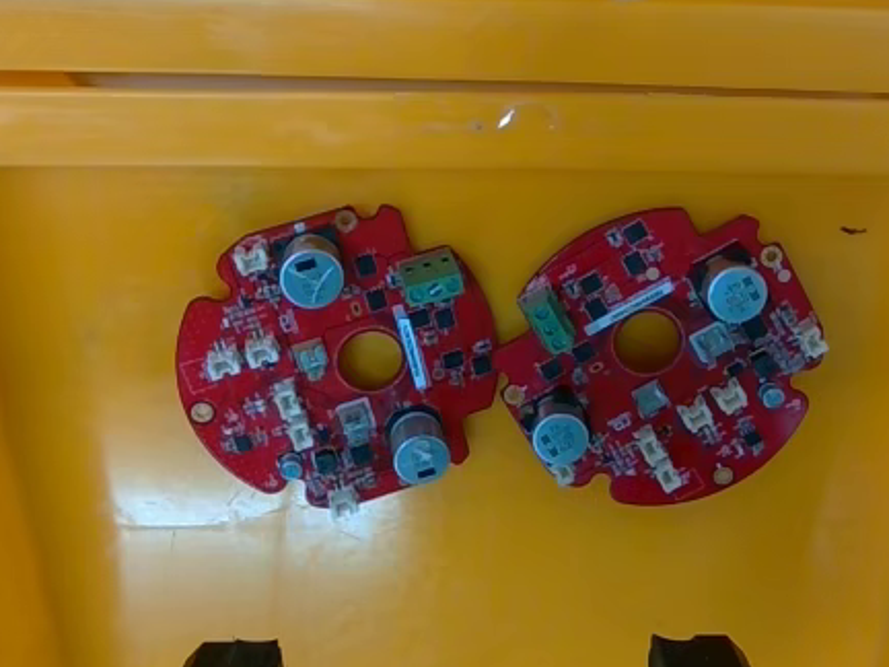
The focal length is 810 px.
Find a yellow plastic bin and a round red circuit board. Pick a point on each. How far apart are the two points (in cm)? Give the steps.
Yellow plastic bin: pixel (182, 25), depth ≈ 14.4 cm
Round red circuit board: pixel (739, 318), depth ≈ 21.7 cm
Difference across the image ≈ 13.5 cm
Depth difference = 21.7 − 14.4 = 7.3 cm
Straight-line distance = √(difference across the image² + depth difference²) = √(13.5² + 7.3²) = 15.3 cm
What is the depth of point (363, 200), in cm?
22.3
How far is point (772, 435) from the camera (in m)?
0.242
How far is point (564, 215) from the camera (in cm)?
22.9
